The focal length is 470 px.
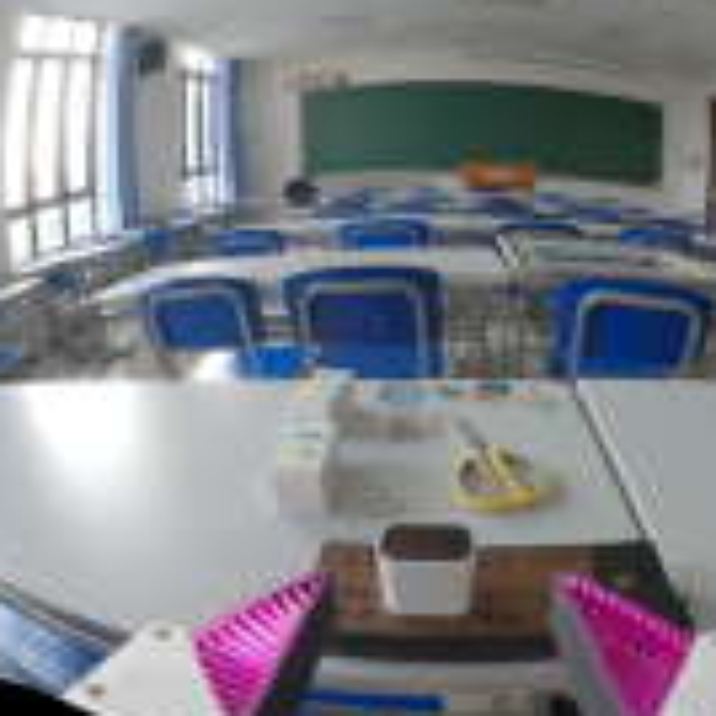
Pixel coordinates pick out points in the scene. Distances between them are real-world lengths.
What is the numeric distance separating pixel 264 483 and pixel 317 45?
7.10 metres

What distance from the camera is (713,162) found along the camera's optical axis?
5.07 meters

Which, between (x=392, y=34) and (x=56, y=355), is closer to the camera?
(x=56, y=355)

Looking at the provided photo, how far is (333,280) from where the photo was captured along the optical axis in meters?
1.09

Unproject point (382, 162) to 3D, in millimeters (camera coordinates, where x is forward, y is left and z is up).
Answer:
(6618, -256, 2935)

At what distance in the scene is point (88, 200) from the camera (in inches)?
162.12

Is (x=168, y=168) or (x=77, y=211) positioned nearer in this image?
(x=77, y=211)

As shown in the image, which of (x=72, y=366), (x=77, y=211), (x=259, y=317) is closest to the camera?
(x=259, y=317)

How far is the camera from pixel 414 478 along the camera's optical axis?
15.82 inches

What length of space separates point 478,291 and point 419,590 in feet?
3.14

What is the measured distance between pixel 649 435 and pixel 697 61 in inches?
277.64

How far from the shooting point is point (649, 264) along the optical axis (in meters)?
1.15

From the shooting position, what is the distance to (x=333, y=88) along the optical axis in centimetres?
626.5

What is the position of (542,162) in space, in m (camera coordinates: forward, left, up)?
(6.288, -2.649, 3.043)

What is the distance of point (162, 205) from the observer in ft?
16.82

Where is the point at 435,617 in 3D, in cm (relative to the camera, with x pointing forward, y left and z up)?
(23.1, -3.8, -14.5)

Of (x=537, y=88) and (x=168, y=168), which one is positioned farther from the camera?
(x=537, y=88)

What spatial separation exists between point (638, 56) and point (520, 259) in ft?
21.30

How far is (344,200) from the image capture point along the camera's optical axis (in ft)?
12.29

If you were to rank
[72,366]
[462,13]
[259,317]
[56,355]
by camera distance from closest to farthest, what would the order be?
[259,317]
[72,366]
[56,355]
[462,13]

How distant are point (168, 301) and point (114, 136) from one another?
3.94 m

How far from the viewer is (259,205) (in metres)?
5.63

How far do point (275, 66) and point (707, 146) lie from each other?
22.342ft
